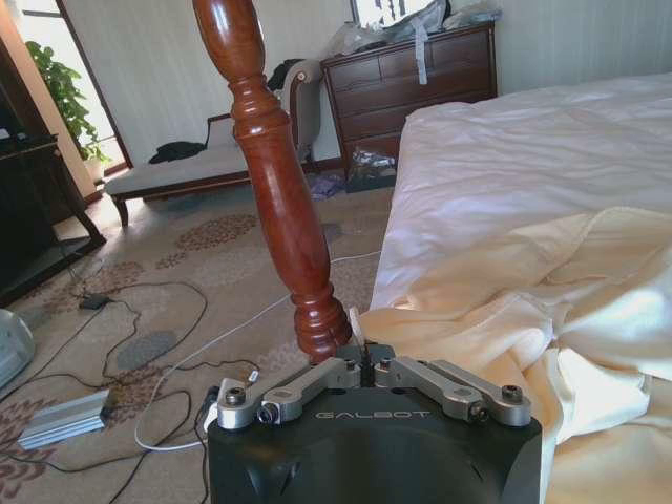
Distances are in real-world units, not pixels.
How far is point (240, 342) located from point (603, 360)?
143.8 centimetres

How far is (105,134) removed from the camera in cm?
508.5

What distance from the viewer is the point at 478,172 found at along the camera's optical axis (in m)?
0.82

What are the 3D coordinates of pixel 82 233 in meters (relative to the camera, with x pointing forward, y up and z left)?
(3.268, 0.192, 2.035)

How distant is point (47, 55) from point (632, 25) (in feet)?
17.50

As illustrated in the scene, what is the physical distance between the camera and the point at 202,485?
1054mm

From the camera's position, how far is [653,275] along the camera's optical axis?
0.34m

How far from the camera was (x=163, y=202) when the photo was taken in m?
3.94

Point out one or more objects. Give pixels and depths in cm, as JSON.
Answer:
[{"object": "wide white-sheeted bed", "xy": [504, 159], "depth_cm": 87.2}, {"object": "turned red-brown wooden post", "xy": [274, 189], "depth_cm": 63.3}]

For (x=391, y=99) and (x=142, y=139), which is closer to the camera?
(x=391, y=99)

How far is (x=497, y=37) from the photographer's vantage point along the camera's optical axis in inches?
121.64

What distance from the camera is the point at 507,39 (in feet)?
10.12

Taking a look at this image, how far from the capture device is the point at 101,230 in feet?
11.58

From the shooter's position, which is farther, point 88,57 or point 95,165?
point 95,165

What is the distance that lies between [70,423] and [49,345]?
2.539 ft

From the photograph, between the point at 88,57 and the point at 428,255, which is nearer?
the point at 428,255

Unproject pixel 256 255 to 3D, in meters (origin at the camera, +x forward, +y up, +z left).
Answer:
(2.313, 0.011, 0.455)

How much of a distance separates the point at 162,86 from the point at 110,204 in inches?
59.26
